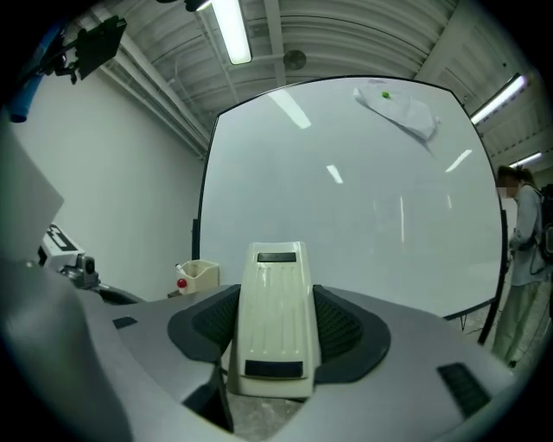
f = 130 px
- Tell me the distance from the camera to the spot at 233,298. Tell me briefly.
- Close to 8.1 cm.
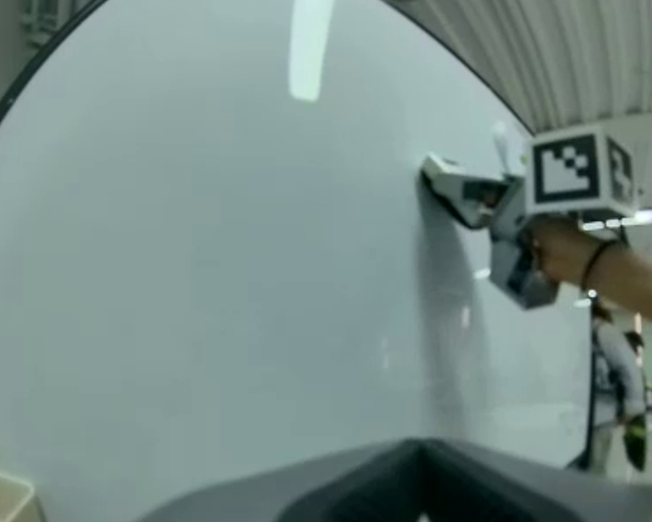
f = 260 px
- Tell me the distance from the camera to the spot at 512,220. Tell me briefly.
- Close to 20.2 cm.
